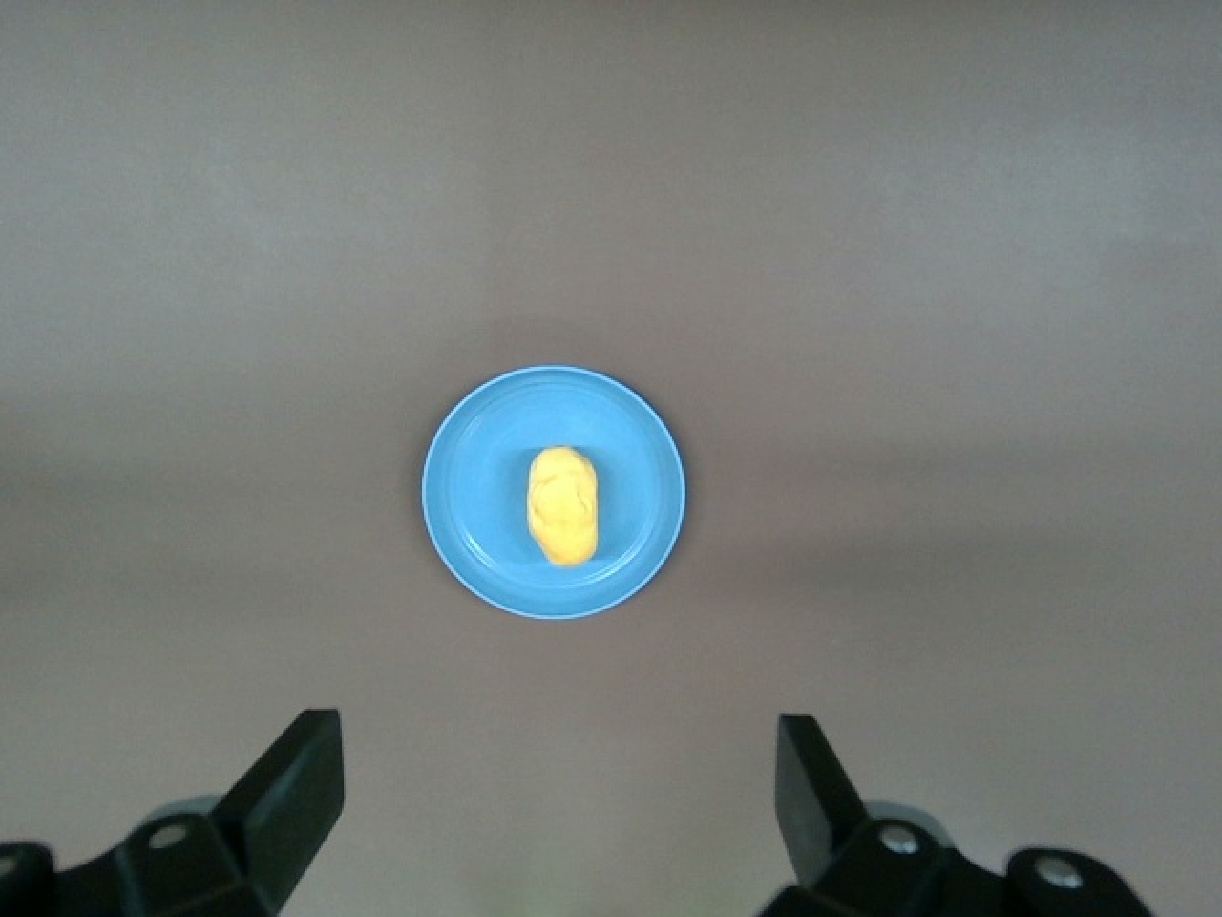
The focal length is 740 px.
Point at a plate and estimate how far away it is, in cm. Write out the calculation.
Pixel: (531, 409)
Opposite edges: (422, 491), (684, 491)
Size in the image = 684 − 422 = 262 px
Physical size ≈ 19.8 cm
Distance = focal length × physical size ÷ size in the image = 740 × 19.8 ÷ 262 = 55.9 cm
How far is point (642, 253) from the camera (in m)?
0.545
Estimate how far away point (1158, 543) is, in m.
0.587
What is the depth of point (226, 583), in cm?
59.0
